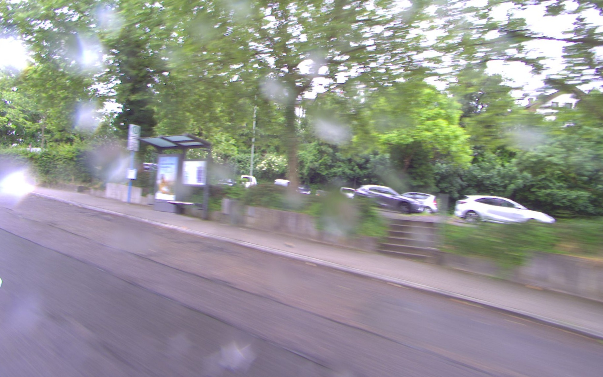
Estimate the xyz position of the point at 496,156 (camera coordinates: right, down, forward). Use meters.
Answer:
(22.41, -3.53, 37.12)

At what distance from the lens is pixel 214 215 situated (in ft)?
41.2

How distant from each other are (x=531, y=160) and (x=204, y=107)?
2394 centimetres

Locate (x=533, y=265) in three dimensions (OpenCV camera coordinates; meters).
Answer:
(5.10, 1.62, 7.05)

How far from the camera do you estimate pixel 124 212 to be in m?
12.7

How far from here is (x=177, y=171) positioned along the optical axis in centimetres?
1333

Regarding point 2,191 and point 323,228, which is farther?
point 2,191

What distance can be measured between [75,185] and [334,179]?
26404 millimetres

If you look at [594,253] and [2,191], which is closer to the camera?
[594,253]

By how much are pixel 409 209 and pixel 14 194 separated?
2017 centimetres

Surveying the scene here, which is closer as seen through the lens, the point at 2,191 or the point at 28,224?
the point at 28,224

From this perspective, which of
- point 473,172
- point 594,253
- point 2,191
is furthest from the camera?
point 473,172

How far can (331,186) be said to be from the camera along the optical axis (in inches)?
1645

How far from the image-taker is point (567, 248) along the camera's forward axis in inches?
269

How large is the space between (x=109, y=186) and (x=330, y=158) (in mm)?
26593

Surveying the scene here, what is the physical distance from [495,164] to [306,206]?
34.5 metres

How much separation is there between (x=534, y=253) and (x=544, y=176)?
36767mm

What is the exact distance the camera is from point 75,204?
13923 millimetres

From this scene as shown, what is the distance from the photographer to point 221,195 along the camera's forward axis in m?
13.3

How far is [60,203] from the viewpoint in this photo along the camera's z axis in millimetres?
14276

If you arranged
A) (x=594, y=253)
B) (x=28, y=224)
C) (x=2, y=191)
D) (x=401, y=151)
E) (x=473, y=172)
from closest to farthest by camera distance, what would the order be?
(x=594, y=253) < (x=28, y=224) < (x=2, y=191) < (x=401, y=151) < (x=473, y=172)

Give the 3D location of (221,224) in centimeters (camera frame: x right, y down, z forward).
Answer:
(-284, 123, 1170)

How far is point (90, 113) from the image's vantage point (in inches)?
707
